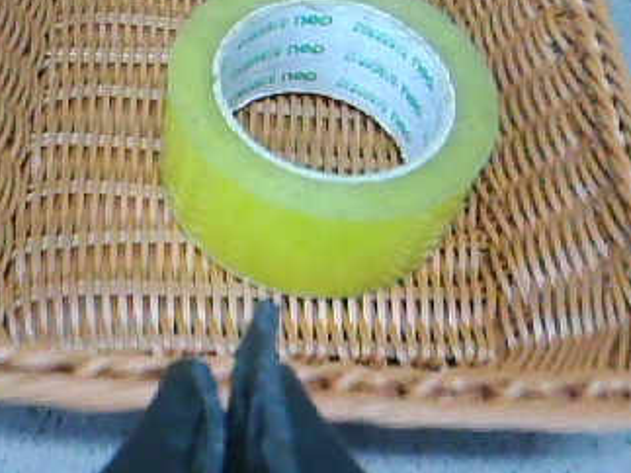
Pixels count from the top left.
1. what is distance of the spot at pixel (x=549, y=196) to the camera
about 34.3 centimeters
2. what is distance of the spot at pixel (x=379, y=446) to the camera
about 31.8 centimeters
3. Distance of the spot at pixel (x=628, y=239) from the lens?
about 31.1 centimeters
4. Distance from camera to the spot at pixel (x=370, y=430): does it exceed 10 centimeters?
yes
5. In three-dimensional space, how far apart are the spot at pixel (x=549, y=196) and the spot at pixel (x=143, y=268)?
about 14.4 centimeters
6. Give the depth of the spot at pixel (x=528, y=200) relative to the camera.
about 35.1 centimeters
